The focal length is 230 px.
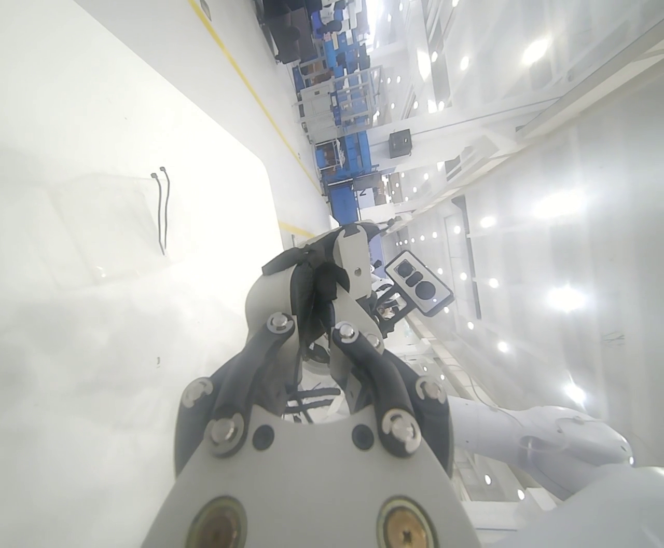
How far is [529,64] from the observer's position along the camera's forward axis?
3795 mm

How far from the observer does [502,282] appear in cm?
490.1

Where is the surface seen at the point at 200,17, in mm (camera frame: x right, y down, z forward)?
(-930, -1989, 1808)

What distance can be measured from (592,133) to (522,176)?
1.043 metres

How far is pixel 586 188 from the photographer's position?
3438mm

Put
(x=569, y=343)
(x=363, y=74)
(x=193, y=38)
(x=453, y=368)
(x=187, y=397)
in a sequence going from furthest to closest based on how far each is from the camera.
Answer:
(x=453, y=368) > (x=363, y=74) > (x=569, y=343) > (x=193, y=38) > (x=187, y=397)

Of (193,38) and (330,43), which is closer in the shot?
(193,38)

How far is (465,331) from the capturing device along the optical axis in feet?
19.588

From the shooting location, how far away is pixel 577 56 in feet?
10.848

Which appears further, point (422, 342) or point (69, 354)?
point (422, 342)

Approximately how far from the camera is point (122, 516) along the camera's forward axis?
20.4 centimetres

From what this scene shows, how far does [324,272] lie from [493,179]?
6.460 m

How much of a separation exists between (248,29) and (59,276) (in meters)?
3.905

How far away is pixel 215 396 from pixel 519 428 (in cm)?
56.3

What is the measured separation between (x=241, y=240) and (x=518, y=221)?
18.781ft

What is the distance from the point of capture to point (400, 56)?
16.610 ft

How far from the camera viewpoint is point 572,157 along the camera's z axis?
3.596m

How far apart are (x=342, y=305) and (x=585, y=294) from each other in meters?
5.336

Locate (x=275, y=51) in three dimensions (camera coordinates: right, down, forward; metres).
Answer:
(-0.711, -3.561, 3.727)

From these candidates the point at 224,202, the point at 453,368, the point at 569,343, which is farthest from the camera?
the point at 453,368

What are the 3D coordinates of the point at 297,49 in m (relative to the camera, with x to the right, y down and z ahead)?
(-0.341, -3.480, 3.616)

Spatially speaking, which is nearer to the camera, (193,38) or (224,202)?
(224,202)

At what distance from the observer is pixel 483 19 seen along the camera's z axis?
4124 millimetres
